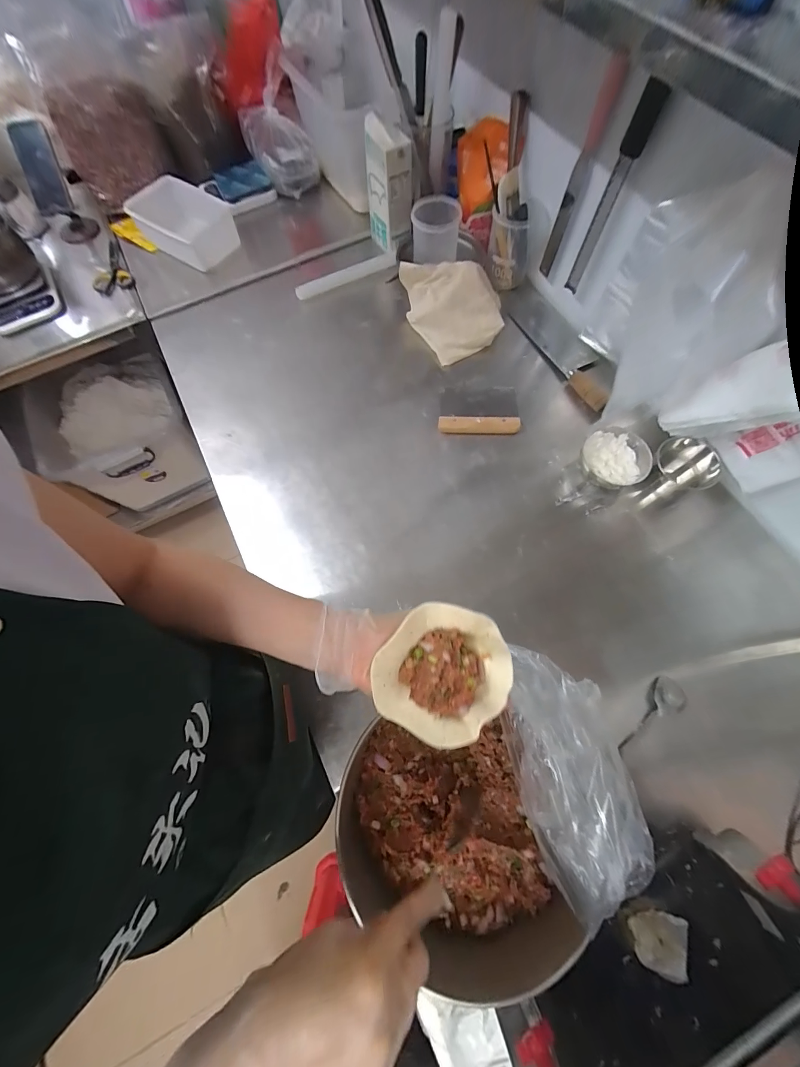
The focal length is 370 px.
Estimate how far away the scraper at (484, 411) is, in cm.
70.8
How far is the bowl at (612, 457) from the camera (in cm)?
64.1
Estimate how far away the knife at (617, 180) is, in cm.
59.8
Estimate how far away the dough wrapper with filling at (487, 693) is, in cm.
32.3
